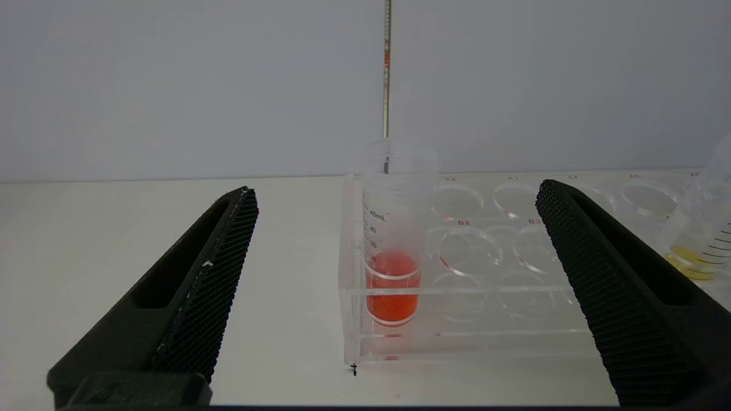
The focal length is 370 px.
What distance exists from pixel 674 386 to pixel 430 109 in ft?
0.84

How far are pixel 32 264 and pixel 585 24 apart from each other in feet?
1.40

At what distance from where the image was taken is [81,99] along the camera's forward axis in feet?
0.93

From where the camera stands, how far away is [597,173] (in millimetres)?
339

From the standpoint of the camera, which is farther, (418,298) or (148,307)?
(418,298)

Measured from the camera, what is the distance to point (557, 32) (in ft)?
0.85

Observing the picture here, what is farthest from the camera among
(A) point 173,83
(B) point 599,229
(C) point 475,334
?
(A) point 173,83

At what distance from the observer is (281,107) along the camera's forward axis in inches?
11.49

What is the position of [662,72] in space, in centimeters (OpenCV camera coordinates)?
(22.3, -10.5, 28.0)

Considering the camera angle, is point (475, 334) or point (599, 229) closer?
point (599, 229)

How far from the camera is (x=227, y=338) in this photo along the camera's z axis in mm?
222

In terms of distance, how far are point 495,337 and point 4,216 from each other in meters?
0.39

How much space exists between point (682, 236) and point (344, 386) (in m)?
0.18

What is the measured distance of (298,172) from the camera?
33.6 cm

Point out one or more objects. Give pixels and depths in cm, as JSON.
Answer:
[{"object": "red-pigment tube", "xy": [394, 250], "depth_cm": 17.7}]

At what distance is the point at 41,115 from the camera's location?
291 millimetres

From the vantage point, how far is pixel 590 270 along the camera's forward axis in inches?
3.73

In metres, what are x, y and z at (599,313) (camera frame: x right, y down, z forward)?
(0.057, 0.025, 0.091)
